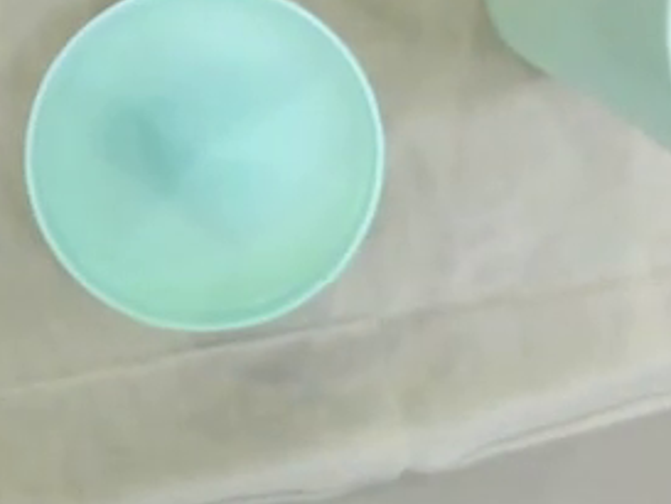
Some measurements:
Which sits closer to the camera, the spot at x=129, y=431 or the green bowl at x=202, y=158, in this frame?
It's the green bowl at x=202, y=158.
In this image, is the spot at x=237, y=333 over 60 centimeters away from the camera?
No
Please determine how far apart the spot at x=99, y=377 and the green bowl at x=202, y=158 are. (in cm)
10.3 centimeters
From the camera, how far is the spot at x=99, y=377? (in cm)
Looks like 34.6 centimeters.
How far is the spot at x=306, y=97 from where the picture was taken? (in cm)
30.6 centimeters or so.
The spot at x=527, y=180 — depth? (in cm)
About 36.7 centimeters.
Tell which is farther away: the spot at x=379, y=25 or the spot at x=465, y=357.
I think the spot at x=465, y=357.
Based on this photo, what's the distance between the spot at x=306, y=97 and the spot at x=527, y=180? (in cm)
They're about 11.1 centimeters apart.
